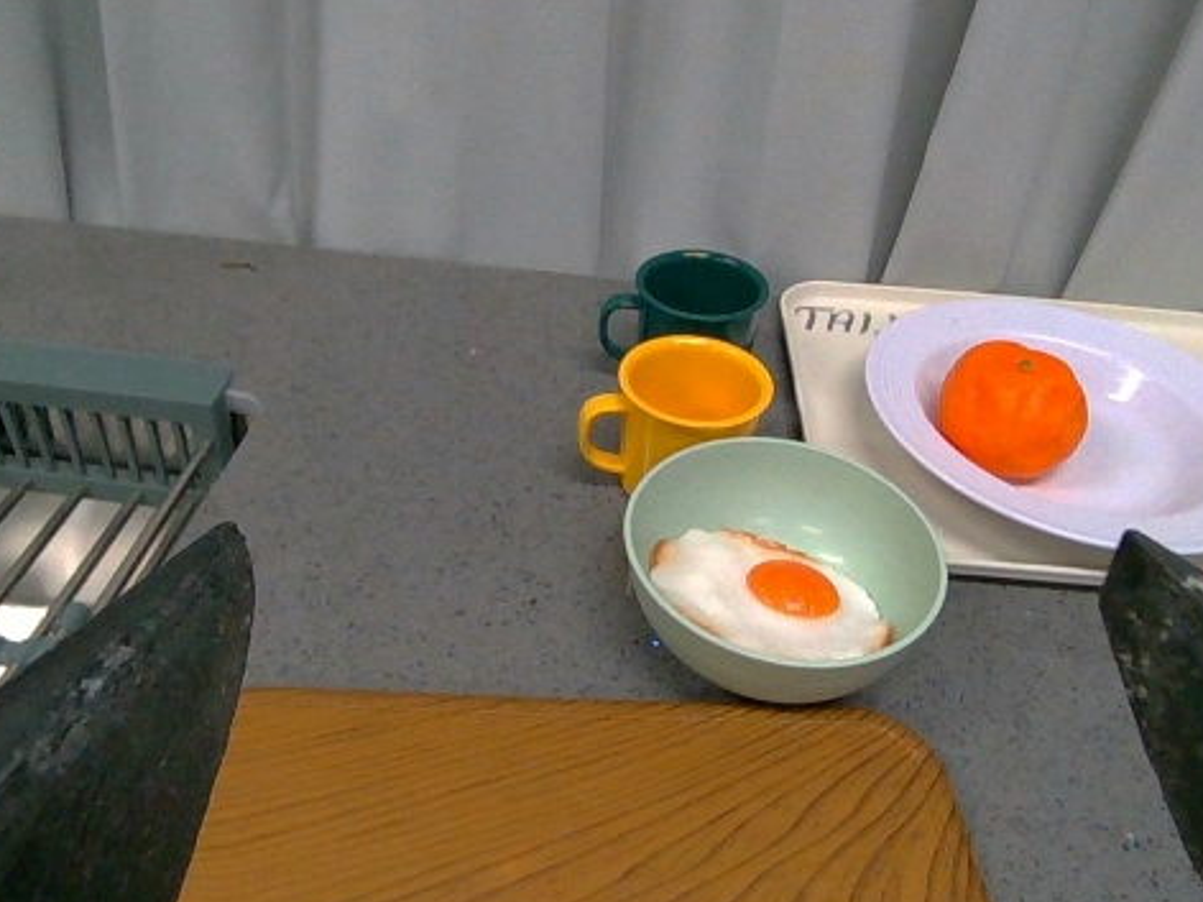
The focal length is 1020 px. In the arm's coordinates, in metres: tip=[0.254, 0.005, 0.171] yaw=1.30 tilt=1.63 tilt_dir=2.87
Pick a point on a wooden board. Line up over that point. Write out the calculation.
Wooden board: pixel (581, 844)
Where the gripper would land: below the picture
Gap right in the picture ≈ -0.001 m
Gap up in the picture ≈ 0.160 m
Picture right, in the arm's axes = (cos(yaw), sin(yaw)) = (cos(1.30), sin(1.30)) = (0.267, 0.964)
Picture up, in the arm's axes = (-sin(yaw), cos(yaw)) = (-0.964, 0.267)
Move = gap right × picture right + gap up × picture up = -0.001 × (0.267, 0.964) + 0.160 × (-0.964, 0.267) = (-0.155, 0.042) m
Target = tip + move = (0.254, 0.005) + (-0.155, 0.042) = (0.099, 0.047) m
Distance to move = √((-0.155)² + 0.042²) = 0.161 m
Already lined up (within 0.02 m)? 0.161 ≥ 0.02, so no
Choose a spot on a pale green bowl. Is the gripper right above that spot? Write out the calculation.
Pale green bowl: pixel (787, 678)
Where the gripper would land: below the picture
Gap right in the picture ≈ 0.078 m
Gap up in the picture ≈ 0.209 m
Picture right, in the arm's axes = (cos(yaw), sin(yaw)) = (cos(1.30), sin(1.30)) = (0.267, 0.964)
Picture up, in the arm's axes = (-sin(yaw), cos(yaw)) = (-0.964, 0.267)
Move = gap right × picture right + gap up × picture up = 0.078 × (0.267, 0.964) + 0.209 × (-0.964, 0.267) = (-0.181, 0.131) m
Target = tip + move = (0.254, 0.005) + (-0.181, 0.131) = (0.073, 0.136) m
Distance to move = √((-0.181)² + 0.131²) = 0.223 m
Lined up (within 0.02 m)? 0.223 ≥ 0.02, so no
